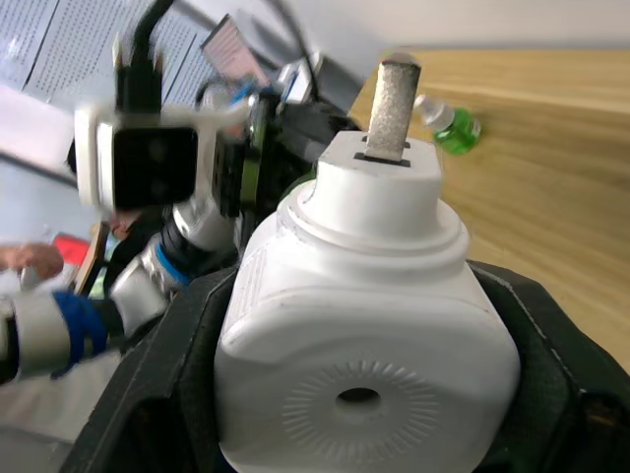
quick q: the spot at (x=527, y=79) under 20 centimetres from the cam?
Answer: no
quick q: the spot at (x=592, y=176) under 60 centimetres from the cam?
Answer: yes
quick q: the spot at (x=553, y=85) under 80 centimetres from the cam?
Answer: yes
